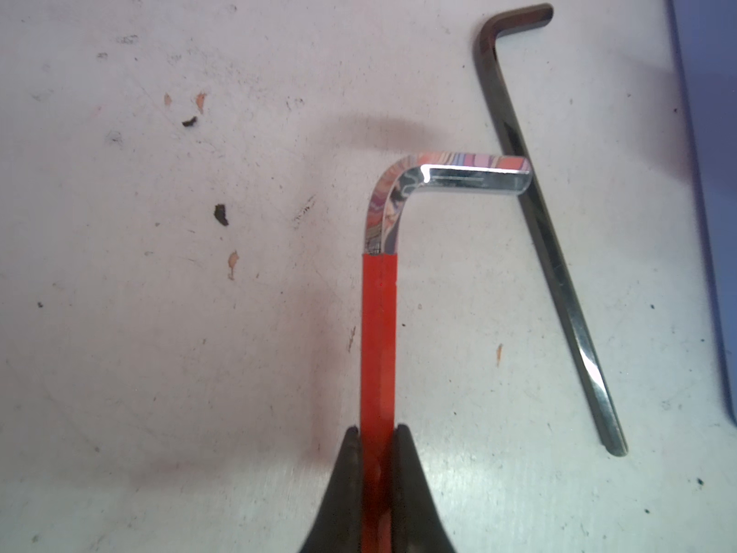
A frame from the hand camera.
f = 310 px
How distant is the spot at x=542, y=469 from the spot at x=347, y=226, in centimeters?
13.6 cm.
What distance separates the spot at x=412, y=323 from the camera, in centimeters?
13.6 cm.
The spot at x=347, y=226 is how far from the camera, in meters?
0.134 m.
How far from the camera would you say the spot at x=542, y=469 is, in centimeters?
14.3 cm.
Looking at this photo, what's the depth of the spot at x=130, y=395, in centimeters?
11.8 cm.
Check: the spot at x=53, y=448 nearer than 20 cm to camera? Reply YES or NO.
YES.
